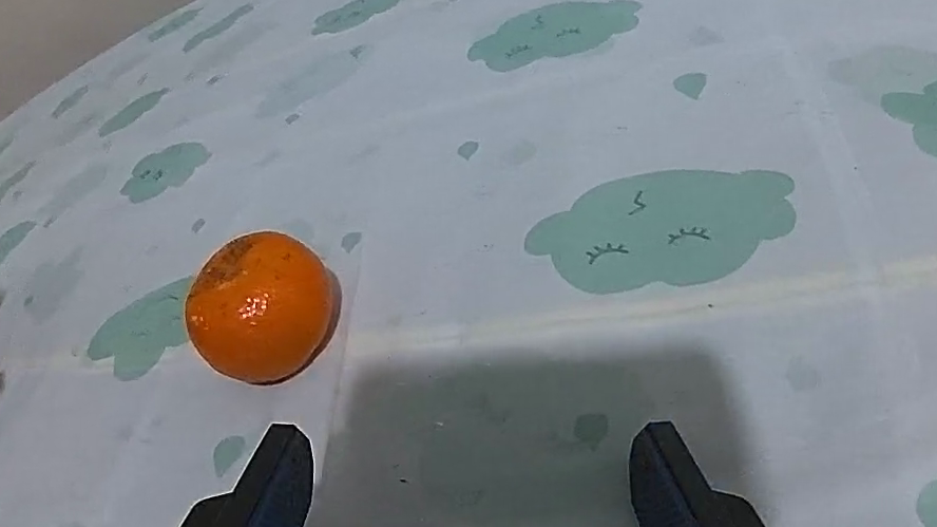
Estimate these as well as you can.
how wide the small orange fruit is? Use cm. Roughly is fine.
Something like 4 cm.

